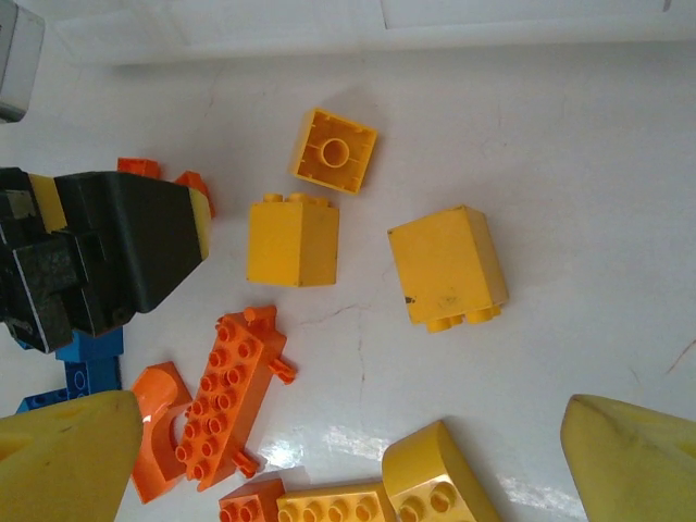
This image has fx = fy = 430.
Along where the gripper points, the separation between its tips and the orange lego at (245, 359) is 0.107 meters.
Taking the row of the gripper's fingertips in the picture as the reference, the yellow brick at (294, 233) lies above it.
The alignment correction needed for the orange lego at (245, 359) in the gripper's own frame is 0.055 meters left and 0.074 meters down.
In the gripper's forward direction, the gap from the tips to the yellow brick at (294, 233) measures 0.108 meters.
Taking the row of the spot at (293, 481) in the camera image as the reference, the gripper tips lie above it.
